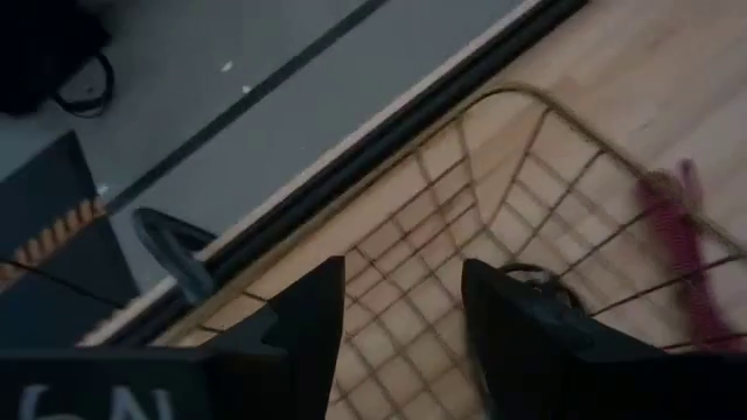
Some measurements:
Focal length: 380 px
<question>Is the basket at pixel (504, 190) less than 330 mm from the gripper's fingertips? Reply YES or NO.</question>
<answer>YES</answer>
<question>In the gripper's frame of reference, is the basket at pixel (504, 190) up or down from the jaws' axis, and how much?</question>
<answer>down: 25 mm</answer>
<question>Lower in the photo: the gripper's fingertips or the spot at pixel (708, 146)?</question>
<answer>the gripper's fingertips</answer>
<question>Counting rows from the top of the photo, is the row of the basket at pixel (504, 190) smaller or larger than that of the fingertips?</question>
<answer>smaller</answer>
